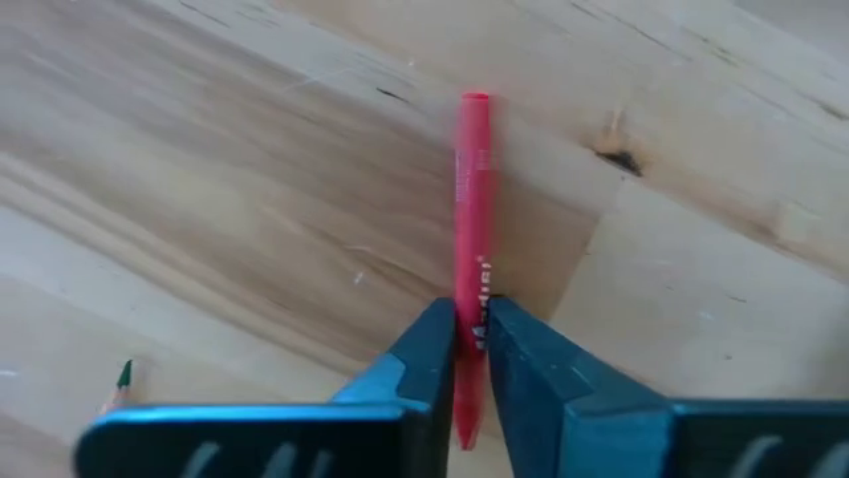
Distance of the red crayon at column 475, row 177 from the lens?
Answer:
approx. 9.0 centimeters
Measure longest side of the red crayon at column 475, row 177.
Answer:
approx. 7.9 centimeters
